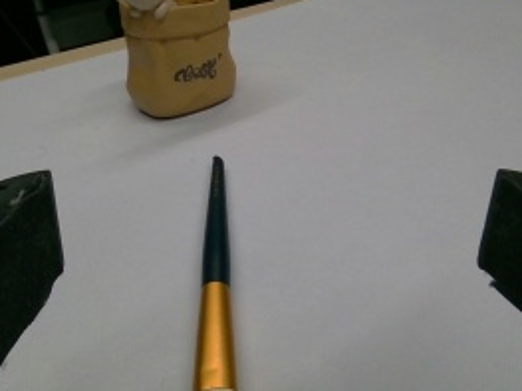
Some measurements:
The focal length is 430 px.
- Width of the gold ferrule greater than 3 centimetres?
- no
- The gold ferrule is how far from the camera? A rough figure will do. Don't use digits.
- fifteen centimetres
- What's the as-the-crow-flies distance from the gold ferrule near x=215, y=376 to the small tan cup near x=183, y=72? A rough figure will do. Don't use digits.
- twenty-one centimetres
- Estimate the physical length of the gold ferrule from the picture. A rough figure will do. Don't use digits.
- four centimetres
